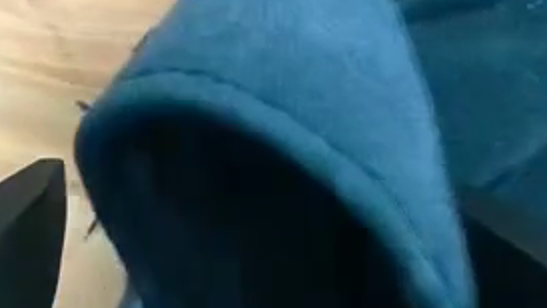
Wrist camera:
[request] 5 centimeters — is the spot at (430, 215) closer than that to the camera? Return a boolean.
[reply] False
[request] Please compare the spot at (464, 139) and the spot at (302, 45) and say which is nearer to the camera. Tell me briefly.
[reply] Looks like the spot at (302, 45).
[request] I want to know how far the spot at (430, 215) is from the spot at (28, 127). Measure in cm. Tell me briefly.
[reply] Close to 9.5 centimeters.
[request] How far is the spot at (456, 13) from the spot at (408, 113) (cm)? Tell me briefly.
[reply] Around 4.8 centimeters, point to point.
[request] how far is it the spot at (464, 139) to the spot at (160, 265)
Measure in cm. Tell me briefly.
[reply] Looks like 6.5 centimeters.
